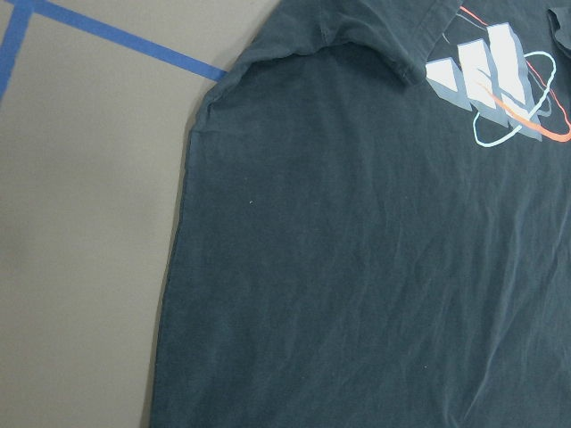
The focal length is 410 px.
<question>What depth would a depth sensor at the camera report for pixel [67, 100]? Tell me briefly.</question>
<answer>25.4 cm from the camera.</answer>
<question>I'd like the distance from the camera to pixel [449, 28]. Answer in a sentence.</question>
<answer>It's 39.7 cm away.</answer>
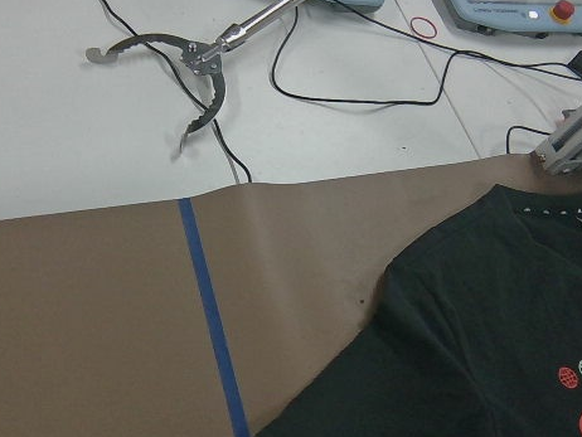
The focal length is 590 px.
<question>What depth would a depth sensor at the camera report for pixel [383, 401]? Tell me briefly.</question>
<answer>42.6 cm from the camera.</answer>
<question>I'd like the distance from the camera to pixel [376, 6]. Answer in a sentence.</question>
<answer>It's 80.6 cm away.</answer>
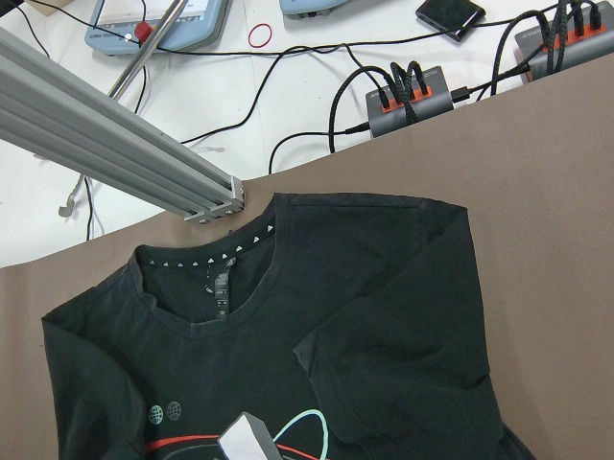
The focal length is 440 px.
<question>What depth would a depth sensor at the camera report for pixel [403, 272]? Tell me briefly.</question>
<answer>38.0 cm from the camera.</answer>
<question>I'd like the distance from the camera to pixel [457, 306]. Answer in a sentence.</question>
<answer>It's 35.2 cm away.</answer>
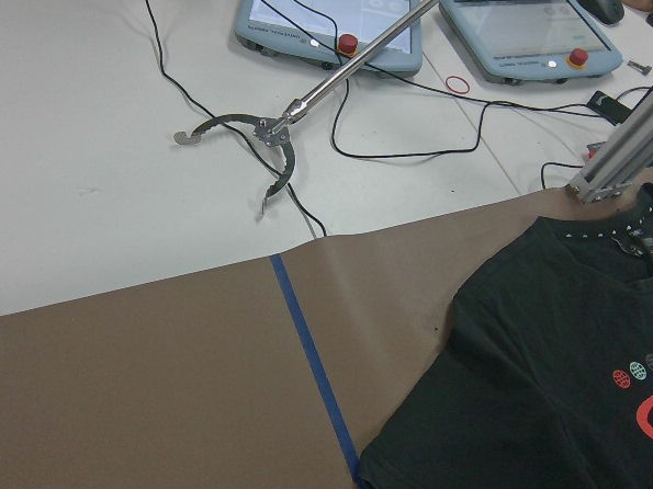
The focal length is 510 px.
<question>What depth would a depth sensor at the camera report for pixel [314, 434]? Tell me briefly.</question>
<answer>40.2 cm from the camera.</answer>
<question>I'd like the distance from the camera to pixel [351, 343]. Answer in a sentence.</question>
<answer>It's 44.9 cm away.</answer>
